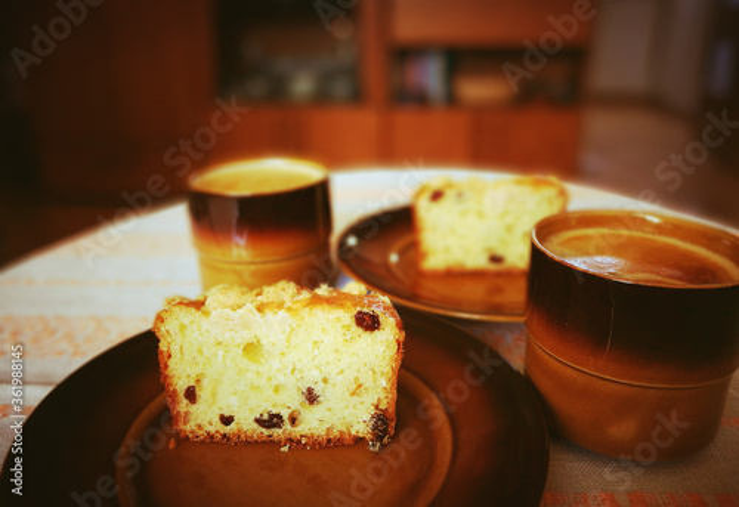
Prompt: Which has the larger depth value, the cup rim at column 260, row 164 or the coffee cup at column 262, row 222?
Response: The cup rim

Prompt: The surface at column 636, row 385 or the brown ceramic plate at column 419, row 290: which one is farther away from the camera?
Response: The brown ceramic plate at column 419, row 290

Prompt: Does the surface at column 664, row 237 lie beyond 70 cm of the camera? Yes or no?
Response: No

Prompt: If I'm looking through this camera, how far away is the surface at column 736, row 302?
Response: 31.7 cm

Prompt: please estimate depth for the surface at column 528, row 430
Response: 32.9 cm

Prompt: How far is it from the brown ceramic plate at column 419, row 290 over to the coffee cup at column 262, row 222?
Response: 9.7 cm

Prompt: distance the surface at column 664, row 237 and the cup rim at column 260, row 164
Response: 25.2 cm

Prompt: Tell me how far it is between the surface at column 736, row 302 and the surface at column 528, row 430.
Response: 9.9 cm

